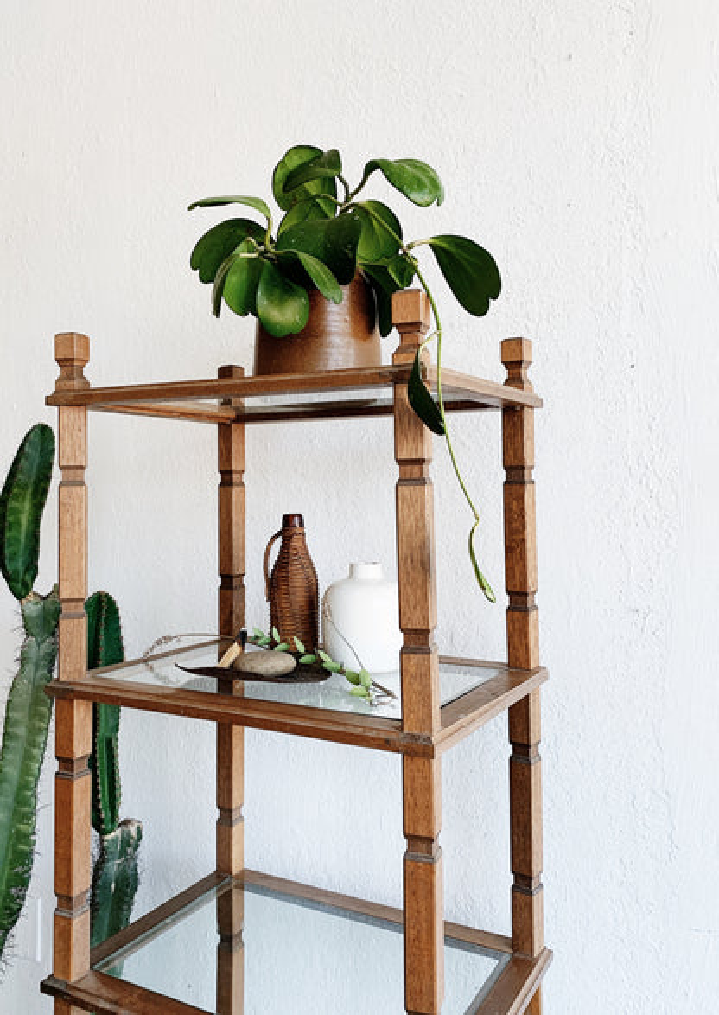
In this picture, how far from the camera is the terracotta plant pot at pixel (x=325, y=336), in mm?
1635

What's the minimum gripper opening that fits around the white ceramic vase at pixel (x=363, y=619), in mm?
105

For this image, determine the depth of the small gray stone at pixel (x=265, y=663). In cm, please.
174.3

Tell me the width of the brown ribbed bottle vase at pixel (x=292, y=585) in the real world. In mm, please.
77

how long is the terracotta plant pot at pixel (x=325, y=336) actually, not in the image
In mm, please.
178

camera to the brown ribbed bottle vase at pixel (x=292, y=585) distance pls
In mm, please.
1823

